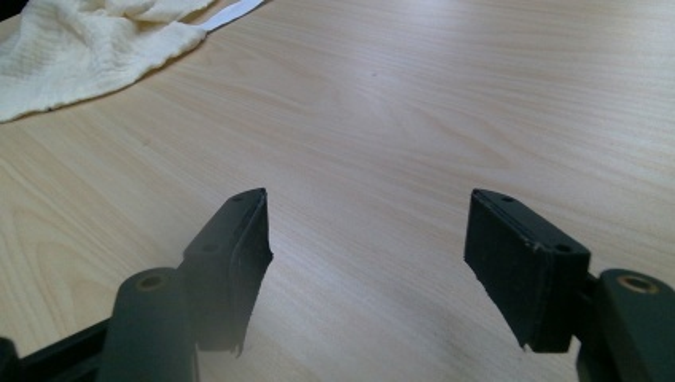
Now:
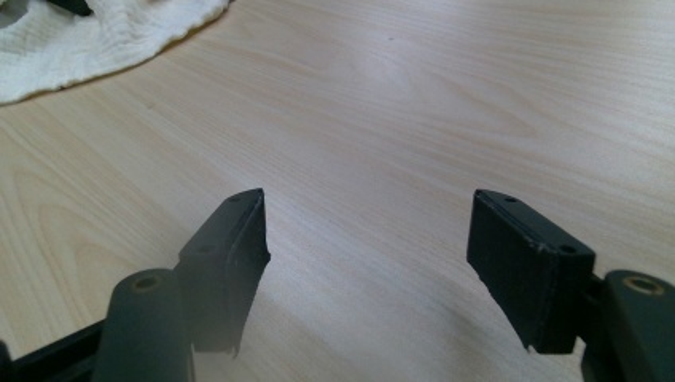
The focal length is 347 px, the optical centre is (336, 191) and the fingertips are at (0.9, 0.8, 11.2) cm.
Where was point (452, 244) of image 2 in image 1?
[432, 274]
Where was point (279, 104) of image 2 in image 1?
[265, 138]
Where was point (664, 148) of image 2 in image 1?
[625, 177]
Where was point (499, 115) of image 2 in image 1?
[475, 147]
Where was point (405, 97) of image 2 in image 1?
[387, 132]
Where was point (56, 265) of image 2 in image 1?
[53, 303]
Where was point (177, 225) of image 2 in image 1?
[171, 260]
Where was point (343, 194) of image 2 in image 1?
[328, 227]
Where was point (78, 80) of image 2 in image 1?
[64, 103]
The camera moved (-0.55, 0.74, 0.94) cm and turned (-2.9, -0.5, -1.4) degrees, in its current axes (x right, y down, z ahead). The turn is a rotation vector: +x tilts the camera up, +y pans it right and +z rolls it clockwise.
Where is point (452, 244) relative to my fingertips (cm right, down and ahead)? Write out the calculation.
In image 1: (432, 274)
Lens distortion: small
Corrected for the turn = (432, 274) rotated by (2.9, 0.5, 1.4) degrees = (432, 258)
Shift in x = 432 - 452 = -20 px
Pixels from centre = 432 - 336 = 96 px
Depth = (focal length * move right - pixels from centre * move ahead) / shift = (347 * (-0.55) - 96 * 0.94) / (-20) = (-190.85 - 90.24) / (-20) = -281.09 / (-20) = 14.1 cm
Right of the camera = (x - centre x) * depth / focal length = (452 - 336) * 14.1 / 347 = 4.7 cm
Down from the camera = (y - centre y) * depth / focal length = (244 - 191) * 14.1 / 347 = 2.2 cm
Offset = (right, down, depth) - fingertips = (4.7, 2.2, 14.1) - (0.9, 0.8, 11.2) = (3.8, 1.4, 2.9) cm
Between the fingers? no
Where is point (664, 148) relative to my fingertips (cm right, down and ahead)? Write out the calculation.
In image 1: (625, 177)
Lens distortion: small
Corrected for the turn = (625, 177) rotated by (2.9, 0.5, 1.4) degrees = (631, 166)
Shift in x = 631 - 664 = -33 px
Pixels from centre = 631 - 336 = 295 px
Depth = (focal length * move right - pixels from centre * move ahead) / shift = (347 * (-0.55) - 295 * 0.94) / (-33) = (-190.85 - 277.3) / (-33) = -468.15 / (-33) = 14.2 cm
Right of the camera ≈ 13.6 cm
Down from the camera ≈ -1.8 cm
Offset = (right, down, depth) - fingertips = (13.6, -1.8, 14.2) - (0.9, 0.8, 11.2) = (12.7, -2.6, 3.0) cm
Between the fingers? no
